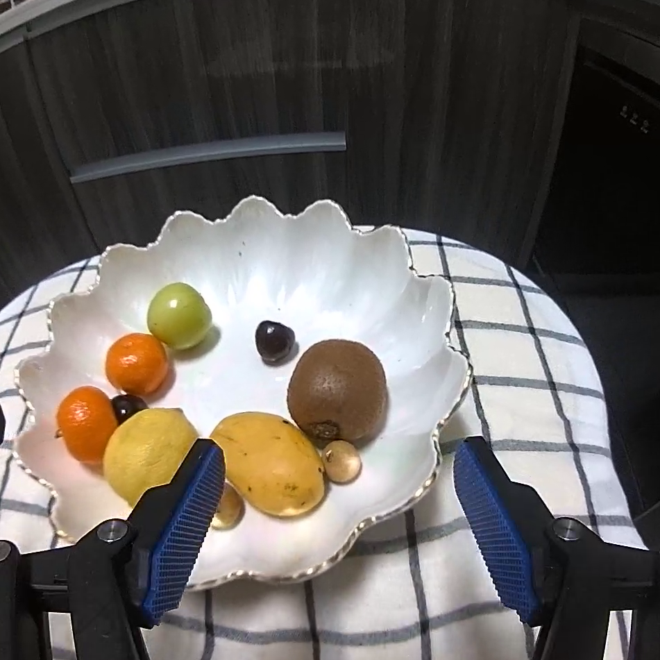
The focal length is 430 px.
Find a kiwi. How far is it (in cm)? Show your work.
Pixel: (337, 390)
Edges: (336, 442), (340, 339)
Size in the image = sqrt((340 - 336)^2 + (442 - 339)^2) = 103 px
Physical size ≈ 5.9 cm
Distance from the camera = focal length * physical size / size in the image = 430 * 5.9 / 103 = 24.6 cm
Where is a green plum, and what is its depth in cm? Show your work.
Pixel: (180, 316)
Edges: (158, 340), (200, 293)
Size in the image = sqrt((200 - 158)^2 + (340 - 293)^2) = 63 px
Physical size ≈ 4.5 cm
Distance from the camera = focal length * physical size / size in the image = 430 * 4.5 / 63 = 30.7 cm
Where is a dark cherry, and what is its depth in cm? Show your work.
Pixel: (275, 340)
Edges: (270, 320), (281, 363)
Size in the image = sqrt((281 - 270)^2 + (363 - 320)^2) = 44 px
Physical size ≈ 3.1 cm
Distance from the camera = focal length * physical size / size in the image = 430 * 3.1 / 44 = 30.3 cm
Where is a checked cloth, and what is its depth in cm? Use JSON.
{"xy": [513, 354], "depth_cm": 31.0}
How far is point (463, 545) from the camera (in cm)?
21.7
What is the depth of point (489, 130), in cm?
70.4
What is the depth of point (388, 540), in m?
0.225
